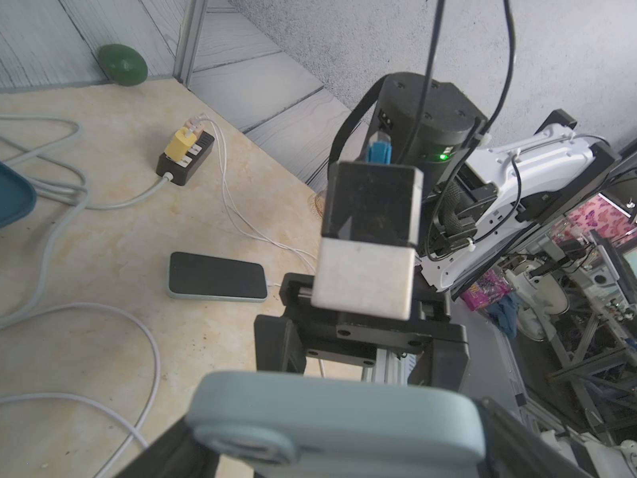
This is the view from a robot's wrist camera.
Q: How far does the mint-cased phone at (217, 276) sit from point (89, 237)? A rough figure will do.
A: 16 centimetres
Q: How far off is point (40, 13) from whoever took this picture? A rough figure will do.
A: 45 centimetres
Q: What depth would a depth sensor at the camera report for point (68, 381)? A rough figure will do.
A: 28 centimetres
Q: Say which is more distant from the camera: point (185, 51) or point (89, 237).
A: point (185, 51)
